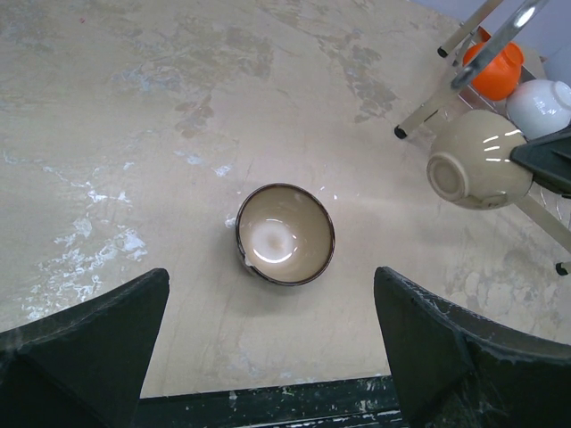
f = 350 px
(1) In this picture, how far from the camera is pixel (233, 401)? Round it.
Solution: About 36 centimeters
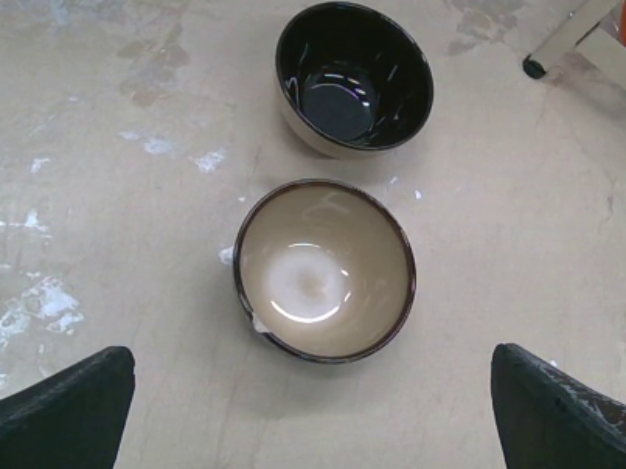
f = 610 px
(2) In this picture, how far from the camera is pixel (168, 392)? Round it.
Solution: About 36 centimeters
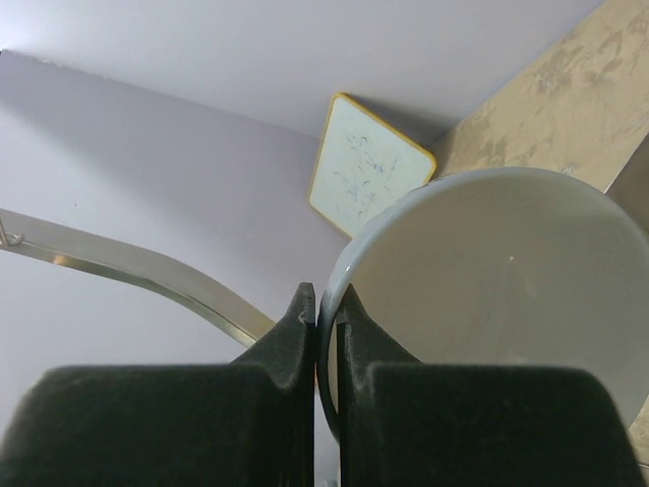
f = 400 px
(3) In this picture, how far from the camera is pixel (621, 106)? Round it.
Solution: About 26 centimeters
